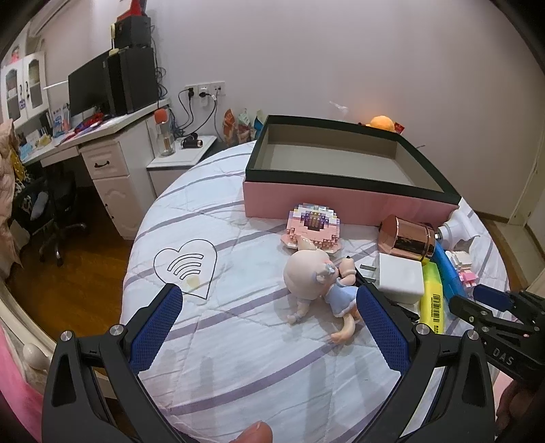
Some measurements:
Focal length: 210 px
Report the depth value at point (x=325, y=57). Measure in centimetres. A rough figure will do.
84
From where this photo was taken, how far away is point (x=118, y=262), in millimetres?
1030
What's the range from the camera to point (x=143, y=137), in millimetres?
886
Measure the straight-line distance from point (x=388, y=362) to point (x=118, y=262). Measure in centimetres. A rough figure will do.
137
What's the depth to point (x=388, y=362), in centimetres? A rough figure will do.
6
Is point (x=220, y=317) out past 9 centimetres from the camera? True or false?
true
